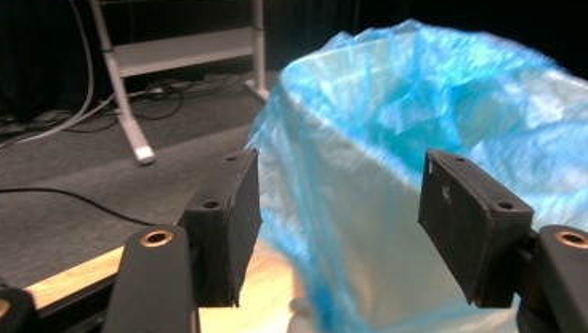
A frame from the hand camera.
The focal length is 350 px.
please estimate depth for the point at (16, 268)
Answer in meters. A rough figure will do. 1.12 m
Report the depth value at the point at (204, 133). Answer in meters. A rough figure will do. 1.74 m
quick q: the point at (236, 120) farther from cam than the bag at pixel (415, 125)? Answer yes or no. yes
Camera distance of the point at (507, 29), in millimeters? 1125 mm
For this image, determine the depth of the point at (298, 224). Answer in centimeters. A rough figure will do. 17 cm
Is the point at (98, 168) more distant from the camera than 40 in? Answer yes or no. yes
